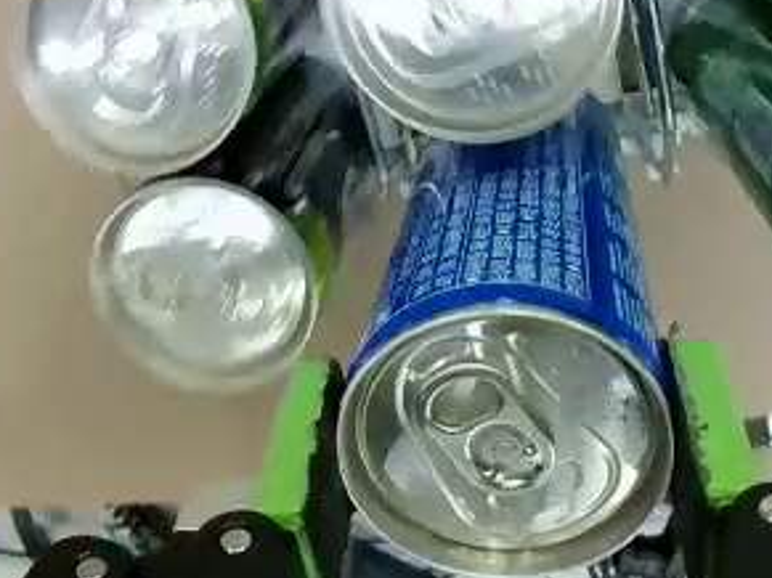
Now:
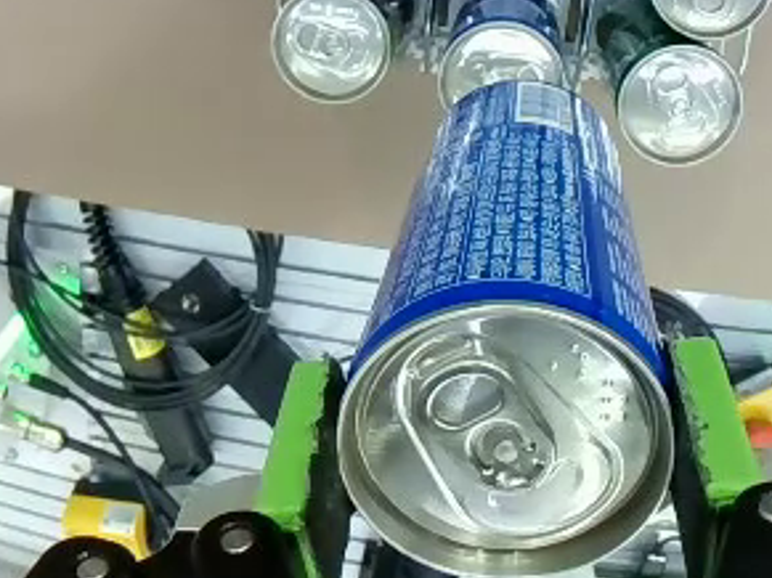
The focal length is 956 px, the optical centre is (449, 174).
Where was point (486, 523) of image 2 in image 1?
moved
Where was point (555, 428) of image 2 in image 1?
moved
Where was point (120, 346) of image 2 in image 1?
out of view
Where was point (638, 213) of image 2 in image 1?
out of view
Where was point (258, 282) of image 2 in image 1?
hidden
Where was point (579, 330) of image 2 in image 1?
moved
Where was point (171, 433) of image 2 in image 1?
out of view
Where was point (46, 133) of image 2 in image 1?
out of view
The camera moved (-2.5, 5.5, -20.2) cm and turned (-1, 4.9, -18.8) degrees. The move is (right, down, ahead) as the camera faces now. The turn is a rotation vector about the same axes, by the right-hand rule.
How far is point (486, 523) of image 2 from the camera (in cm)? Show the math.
Same point in image 1: it moved, so can't triangulate
Depth by eye ≈ 14.7 cm
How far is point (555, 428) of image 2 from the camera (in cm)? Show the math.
Same point in image 1: it moved, so can't triangulate
Depth by eye ≈ 14.1 cm
